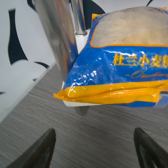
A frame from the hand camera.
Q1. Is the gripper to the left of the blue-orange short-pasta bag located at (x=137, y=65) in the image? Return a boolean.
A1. true

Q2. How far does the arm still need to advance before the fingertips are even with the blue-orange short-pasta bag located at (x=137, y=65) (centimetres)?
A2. Roughly 2 centimetres.

